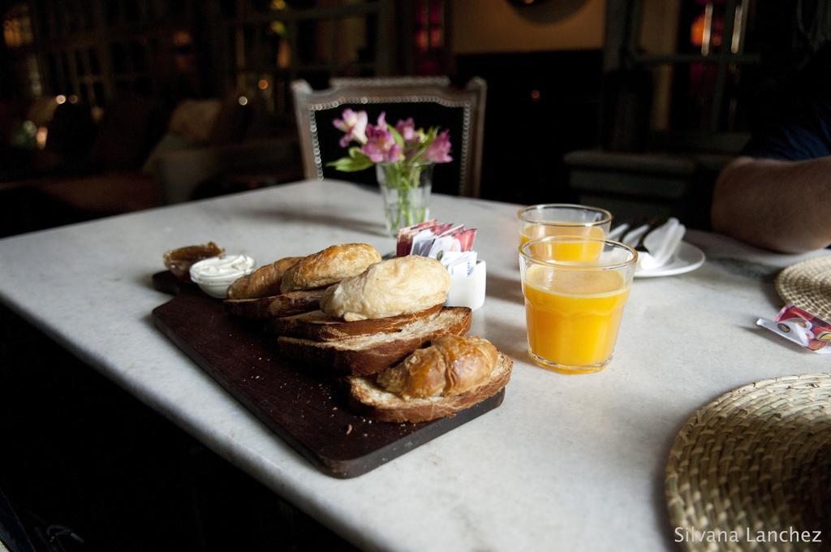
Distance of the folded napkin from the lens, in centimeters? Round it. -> 76 cm.
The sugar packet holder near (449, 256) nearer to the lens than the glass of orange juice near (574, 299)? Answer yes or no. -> No.
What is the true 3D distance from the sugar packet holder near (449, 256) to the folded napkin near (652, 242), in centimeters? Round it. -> 24 cm.
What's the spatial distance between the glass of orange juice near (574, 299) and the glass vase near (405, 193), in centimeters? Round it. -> 39 cm.
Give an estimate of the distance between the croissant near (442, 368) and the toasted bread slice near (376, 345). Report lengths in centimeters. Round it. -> 5 cm.
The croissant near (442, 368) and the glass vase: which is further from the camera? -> The glass vase.
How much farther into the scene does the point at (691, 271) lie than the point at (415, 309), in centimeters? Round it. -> 22 cm.
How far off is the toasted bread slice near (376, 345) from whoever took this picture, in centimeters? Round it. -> 52 cm.
